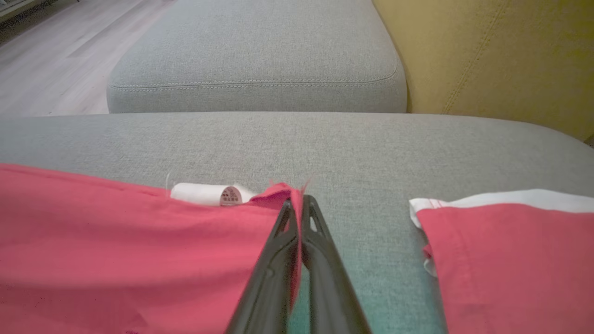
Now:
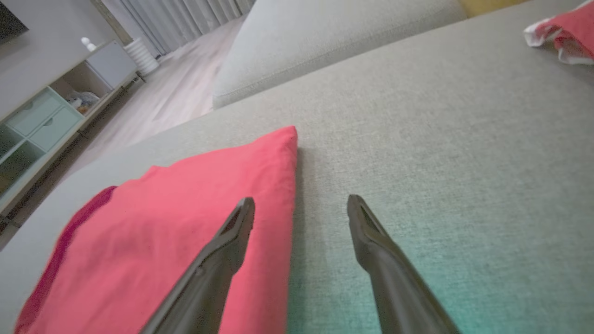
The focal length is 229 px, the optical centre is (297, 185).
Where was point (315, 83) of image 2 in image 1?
[186, 153]
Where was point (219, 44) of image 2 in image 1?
out of view
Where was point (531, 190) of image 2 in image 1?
out of view
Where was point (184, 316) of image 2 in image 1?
on the gripper
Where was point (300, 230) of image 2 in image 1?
out of view
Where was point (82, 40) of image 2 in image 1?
out of view
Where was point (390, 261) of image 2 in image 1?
on the gripper
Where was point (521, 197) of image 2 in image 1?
out of view
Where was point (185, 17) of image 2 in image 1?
out of view
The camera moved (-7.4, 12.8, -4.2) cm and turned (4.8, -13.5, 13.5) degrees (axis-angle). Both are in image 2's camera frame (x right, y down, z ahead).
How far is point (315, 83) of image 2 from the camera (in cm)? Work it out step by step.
Same point in image 1: (186, 153)
Lens distortion: small
Without the rotation = (186, 153) rotated by (-4.8, 13.5, -13.5) degrees = (245, 193)
Parallax in y = 193 - 83 = 110 px
Pixels from centre = 193 - 185 = 8 px
Depth = (focal length * move down - pixels from centre * move ahead) / parallax = (229 * 12.8 - 8 * (-4.2)) / 110 = (2931.2 - (-33.6)) / 110 = 2964.8 / 110 = 27.0 cm
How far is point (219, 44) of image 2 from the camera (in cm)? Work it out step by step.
Same point in image 1: out of view, so can't triangulate
Depth by eye ~ 233.1 cm
